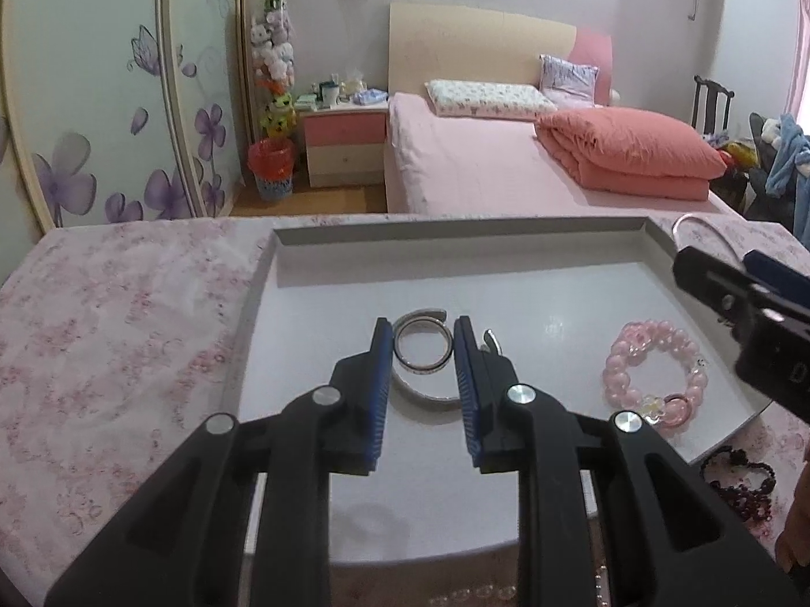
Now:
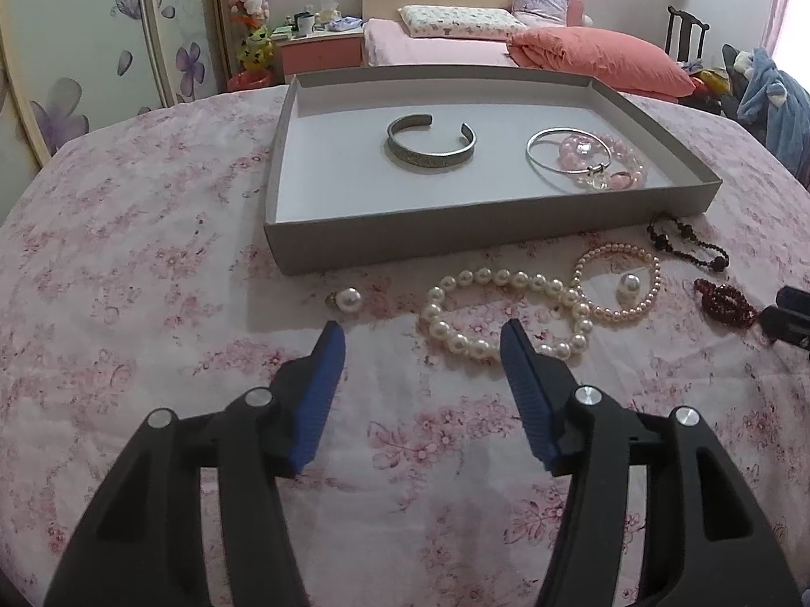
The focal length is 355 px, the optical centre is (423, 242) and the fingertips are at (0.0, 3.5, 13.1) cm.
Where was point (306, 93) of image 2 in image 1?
[289, 253]
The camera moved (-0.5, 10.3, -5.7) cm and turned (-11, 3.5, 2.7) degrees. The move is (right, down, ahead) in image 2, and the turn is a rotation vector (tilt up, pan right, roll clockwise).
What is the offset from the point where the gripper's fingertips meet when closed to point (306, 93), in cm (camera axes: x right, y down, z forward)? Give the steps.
Same point in image 1: (289, 253)
Lens distortion: too large to triangulate
Depth ≈ 29.3 cm
Right of the camera ≈ -10.7 cm
Down from the camera ≈ -13.7 cm
From the fingertips = (right, down, depth) − fingertips = (-10.7, -13.7, 29.3) − (0.0, 3.5, 13.1) = (-10.7, -17.2, 16.2) cm
Would the fingertips close on that exact spot? no
